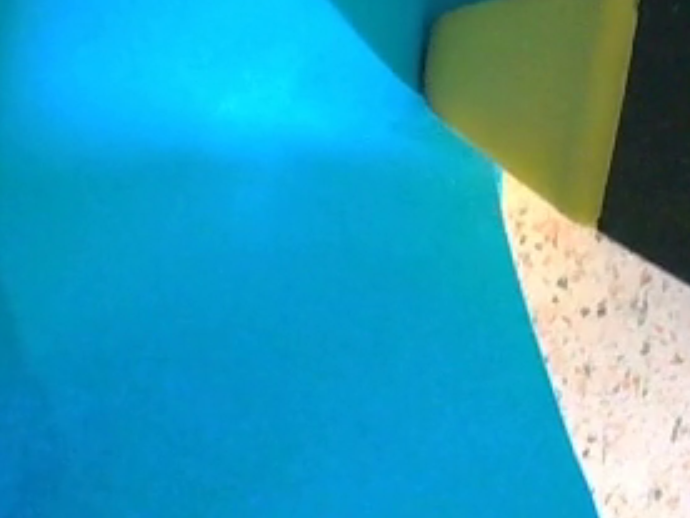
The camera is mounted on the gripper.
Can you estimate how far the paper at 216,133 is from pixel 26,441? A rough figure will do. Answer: 5 centimeters
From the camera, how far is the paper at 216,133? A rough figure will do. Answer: 13 centimeters
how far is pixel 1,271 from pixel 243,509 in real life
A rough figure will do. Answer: 5 centimeters
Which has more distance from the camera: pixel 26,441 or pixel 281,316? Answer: pixel 281,316
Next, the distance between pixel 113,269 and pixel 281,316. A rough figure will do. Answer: 3 centimeters
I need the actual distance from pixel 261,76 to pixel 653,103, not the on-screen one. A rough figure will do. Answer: 5 centimeters
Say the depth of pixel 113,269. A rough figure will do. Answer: 12 centimeters
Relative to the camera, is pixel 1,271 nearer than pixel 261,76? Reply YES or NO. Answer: YES
